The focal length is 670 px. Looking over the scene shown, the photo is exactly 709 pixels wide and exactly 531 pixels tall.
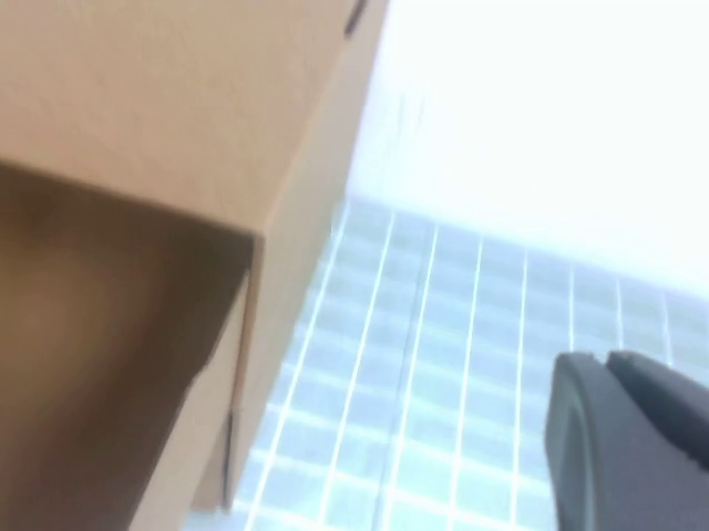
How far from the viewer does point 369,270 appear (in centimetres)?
67.3

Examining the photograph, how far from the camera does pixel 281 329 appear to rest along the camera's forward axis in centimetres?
47.2

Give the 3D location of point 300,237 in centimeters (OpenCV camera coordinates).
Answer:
(-2.8, -2.3, 42.5)

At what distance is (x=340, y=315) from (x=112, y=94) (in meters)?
0.344

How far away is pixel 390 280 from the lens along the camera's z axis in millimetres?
669

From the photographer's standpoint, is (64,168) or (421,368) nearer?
(64,168)

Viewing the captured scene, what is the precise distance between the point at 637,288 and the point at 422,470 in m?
0.341

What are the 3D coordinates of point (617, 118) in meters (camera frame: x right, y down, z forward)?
(0.250, -0.142, 0.619)

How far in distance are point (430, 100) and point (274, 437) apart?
35.1 centimetres

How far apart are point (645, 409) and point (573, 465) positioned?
1.5 centimetres

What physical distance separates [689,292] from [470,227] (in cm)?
24.4

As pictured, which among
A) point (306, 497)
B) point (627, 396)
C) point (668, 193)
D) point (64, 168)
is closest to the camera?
point (627, 396)

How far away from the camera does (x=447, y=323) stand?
64.4 cm

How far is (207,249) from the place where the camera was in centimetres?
29.0

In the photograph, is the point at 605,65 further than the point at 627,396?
Yes

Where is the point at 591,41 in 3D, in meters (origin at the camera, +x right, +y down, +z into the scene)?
(0.210, -0.199, 0.577)

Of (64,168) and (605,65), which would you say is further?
(605,65)

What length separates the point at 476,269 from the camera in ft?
2.298

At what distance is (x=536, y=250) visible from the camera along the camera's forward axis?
73.3 centimetres

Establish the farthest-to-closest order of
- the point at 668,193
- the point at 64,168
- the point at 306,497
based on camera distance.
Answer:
the point at 668,193 > the point at 306,497 > the point at 64,168

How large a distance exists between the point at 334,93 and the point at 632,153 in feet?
1.211

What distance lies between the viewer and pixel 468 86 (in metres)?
0.633

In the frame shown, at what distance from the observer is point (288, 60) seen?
0.377 m
